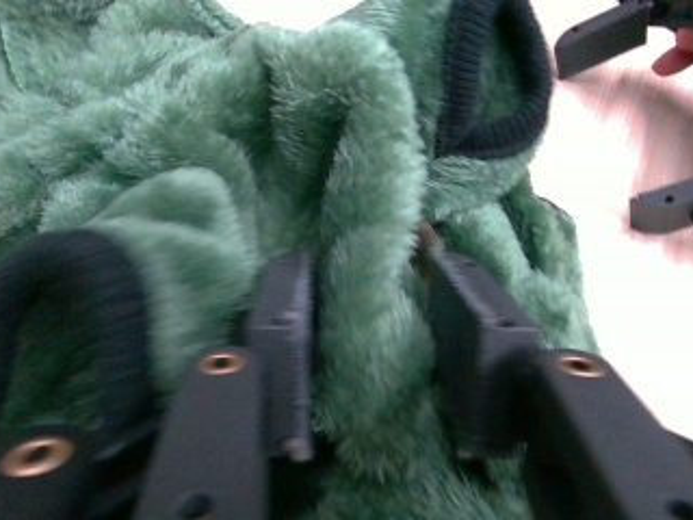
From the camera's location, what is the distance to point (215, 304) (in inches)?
3.56

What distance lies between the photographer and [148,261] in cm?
8.5

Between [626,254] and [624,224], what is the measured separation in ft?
0.054

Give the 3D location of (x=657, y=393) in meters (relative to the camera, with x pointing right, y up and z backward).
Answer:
(0.103, -0.044, -0.159)

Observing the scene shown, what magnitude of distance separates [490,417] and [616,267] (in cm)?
13.6

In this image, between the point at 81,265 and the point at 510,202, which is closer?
the point at 81,265

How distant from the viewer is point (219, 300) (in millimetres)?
91

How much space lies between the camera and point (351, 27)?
96mm

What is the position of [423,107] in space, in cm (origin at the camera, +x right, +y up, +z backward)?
(1.8, 3.6, -11.3)

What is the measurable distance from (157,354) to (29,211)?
0.054 meters

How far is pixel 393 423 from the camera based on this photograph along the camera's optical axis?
0.088m

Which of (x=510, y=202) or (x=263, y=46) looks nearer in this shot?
(x=263, y=46)

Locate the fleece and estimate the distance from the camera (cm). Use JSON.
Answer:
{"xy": [362, 269], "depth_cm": 9.1}

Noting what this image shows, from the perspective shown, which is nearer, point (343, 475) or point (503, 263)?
point (343, 475)

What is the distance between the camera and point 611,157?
22.1 centimetres

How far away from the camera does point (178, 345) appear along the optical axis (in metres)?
0.083

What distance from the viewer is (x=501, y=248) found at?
0.370ft

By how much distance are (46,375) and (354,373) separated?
0.060 m
